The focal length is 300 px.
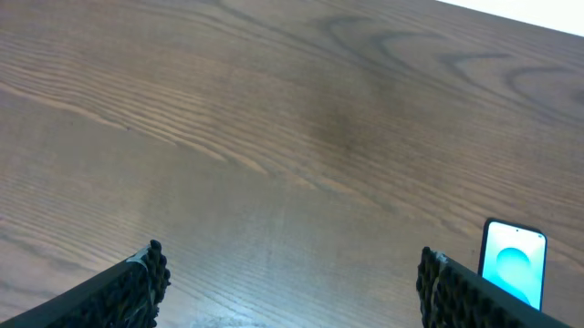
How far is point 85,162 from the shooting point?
418mm

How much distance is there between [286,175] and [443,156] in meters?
0.22

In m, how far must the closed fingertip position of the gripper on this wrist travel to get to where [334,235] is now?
0.31

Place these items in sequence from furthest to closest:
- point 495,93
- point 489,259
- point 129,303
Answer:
point 495,93 > point 489,259 > point 129,303

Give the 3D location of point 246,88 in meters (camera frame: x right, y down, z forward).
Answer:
(-0.071, -0.112, 0.441)

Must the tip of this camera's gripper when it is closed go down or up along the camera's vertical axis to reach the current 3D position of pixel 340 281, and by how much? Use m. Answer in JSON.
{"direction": "down", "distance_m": 0.116}

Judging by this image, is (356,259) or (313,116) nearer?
(356,259)

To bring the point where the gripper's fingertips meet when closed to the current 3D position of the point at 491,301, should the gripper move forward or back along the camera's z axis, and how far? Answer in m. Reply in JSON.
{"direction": "back", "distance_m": 0.027}

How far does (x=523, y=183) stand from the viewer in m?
0.40

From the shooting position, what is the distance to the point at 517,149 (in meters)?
0.41

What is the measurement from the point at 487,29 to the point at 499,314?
529 mm

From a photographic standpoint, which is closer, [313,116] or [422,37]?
[313,116]

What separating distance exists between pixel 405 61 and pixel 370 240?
0.27 m

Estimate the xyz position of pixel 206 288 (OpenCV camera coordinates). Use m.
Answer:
(-0.112, 0.159, 0.378)

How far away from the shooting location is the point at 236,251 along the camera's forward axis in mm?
387

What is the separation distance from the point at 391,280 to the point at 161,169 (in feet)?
1.12

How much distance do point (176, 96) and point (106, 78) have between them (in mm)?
116

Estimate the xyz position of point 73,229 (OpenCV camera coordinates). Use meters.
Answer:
(-0.298, 0.088, 0.397)

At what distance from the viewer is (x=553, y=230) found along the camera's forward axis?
38.8 centimetres

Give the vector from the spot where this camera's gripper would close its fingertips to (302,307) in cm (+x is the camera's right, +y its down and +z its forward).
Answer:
(1.1, 14.6, 27.5)

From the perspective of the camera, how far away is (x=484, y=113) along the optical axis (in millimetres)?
427

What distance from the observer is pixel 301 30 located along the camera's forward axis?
463mm

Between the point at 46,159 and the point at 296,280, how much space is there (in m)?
0.39

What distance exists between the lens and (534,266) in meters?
0.37

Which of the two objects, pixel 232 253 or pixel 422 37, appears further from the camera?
pixel 422 37

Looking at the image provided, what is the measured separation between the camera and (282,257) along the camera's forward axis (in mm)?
385

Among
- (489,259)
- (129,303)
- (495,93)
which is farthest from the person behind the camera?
(495,93)
